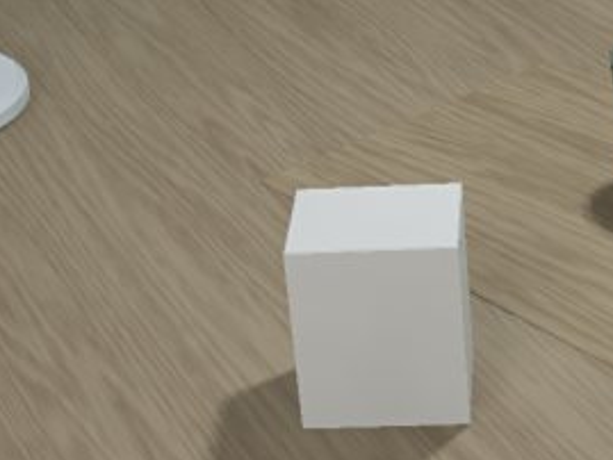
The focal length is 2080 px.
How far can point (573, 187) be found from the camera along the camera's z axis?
41.34 inches

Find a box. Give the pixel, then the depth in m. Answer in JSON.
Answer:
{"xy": [379, 306], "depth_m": 0.848}

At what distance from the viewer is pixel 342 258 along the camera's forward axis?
83.9cm

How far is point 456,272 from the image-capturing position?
0.837 m

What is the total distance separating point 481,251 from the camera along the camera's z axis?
1001 mm
